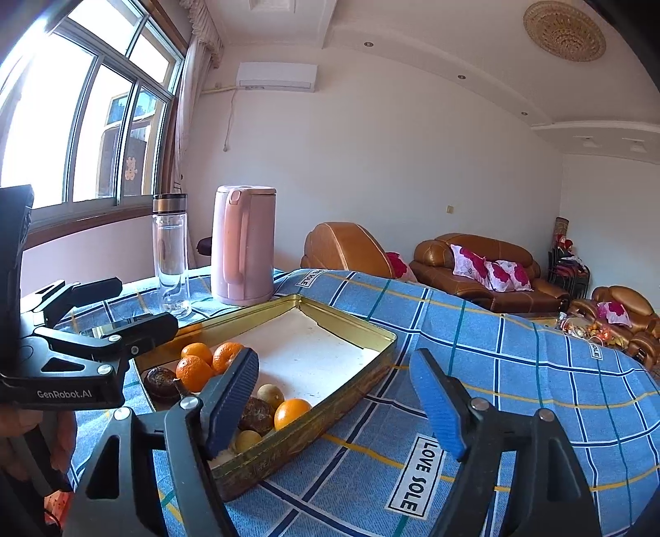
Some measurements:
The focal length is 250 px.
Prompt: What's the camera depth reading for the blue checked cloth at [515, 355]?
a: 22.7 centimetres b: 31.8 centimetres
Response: b

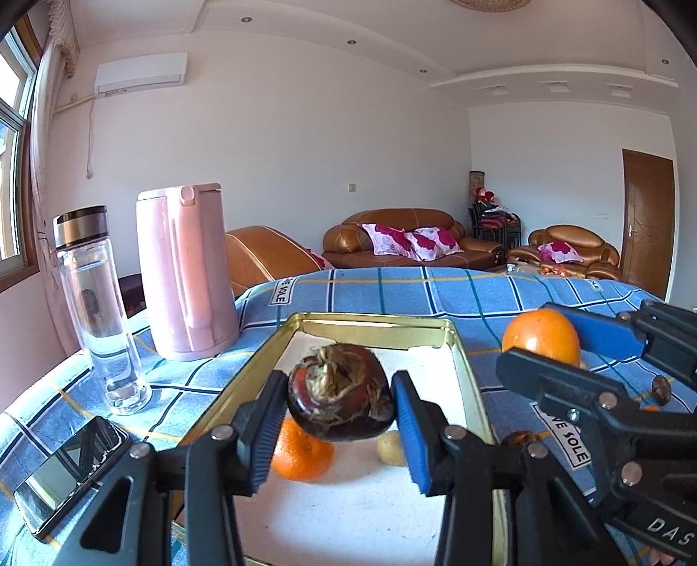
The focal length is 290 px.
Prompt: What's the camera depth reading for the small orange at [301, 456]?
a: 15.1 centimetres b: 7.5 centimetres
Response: a

